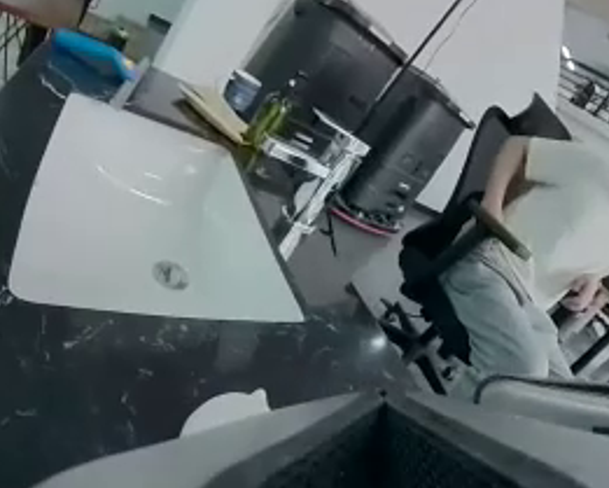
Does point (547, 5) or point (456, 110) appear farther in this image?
point (547, 5)

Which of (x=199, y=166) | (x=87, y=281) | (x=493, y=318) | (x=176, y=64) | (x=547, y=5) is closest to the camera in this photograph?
(x=87, y=281)

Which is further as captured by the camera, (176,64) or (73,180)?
(176,64)

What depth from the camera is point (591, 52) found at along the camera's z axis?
14.477ft

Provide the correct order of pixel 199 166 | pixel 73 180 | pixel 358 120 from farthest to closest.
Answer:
pixel 358 120 > pixel 199 166 > pixel 73 180

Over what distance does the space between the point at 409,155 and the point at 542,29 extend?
212.9 cm

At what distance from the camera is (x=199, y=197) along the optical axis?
52.4 centimetres

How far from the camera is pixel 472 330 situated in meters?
0.867

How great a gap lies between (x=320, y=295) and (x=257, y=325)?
5.29 inches

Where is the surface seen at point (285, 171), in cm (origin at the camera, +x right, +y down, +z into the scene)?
(-4.4, -16.0, 77.8)

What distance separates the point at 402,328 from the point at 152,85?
1293 millimetres

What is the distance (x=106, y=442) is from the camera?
20.8 cm

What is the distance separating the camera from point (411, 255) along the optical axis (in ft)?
3.893

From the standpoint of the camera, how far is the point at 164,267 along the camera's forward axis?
14.67 inches

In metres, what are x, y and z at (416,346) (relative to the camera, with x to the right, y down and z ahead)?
(0.427, 0.409, 1.302)

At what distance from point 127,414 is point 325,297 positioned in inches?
11.88

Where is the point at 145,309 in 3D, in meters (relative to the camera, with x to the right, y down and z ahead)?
(-0.145, 0.060, 0.316)

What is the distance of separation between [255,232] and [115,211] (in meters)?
0.201

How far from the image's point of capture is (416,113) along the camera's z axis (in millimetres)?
2004

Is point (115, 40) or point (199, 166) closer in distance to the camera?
point (199, 166)

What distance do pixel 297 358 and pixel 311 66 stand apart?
146.1 cm

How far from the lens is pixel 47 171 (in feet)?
1.211

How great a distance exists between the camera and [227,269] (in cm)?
42.9
